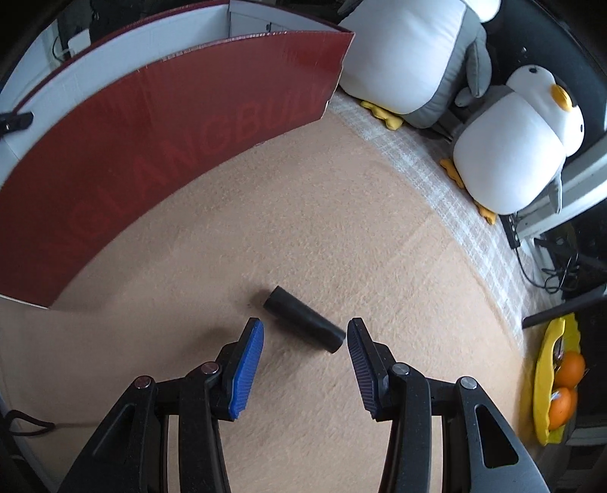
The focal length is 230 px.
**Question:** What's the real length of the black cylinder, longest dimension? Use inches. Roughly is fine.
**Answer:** 2

